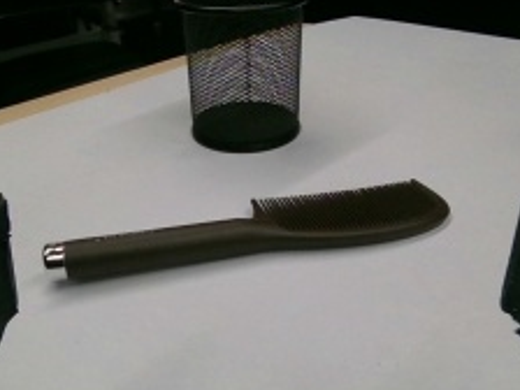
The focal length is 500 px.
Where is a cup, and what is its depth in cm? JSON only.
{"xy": [242, 63], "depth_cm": 32.2}
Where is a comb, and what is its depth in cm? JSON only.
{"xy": [254, 233], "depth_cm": 25.2}
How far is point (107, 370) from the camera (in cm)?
19.3
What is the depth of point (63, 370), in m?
0.194
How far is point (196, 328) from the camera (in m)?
0.211
